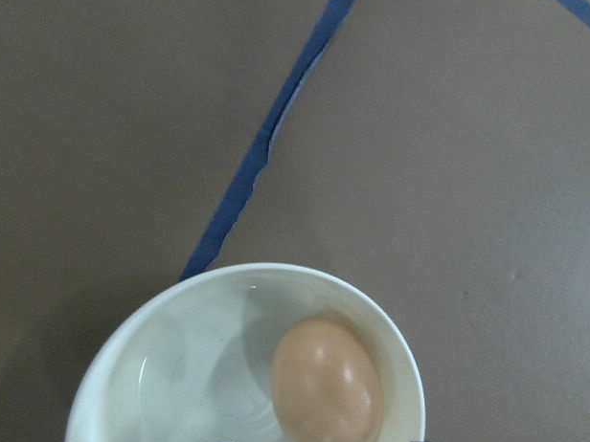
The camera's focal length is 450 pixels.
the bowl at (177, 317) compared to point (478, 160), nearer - the bowl at (177, 317)
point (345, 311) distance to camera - 186 mm
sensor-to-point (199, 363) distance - 185 mm
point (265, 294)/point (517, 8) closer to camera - point (265, 294)
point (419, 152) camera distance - 208 mm
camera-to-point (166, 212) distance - 183 mm
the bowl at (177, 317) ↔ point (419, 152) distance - 130 mm
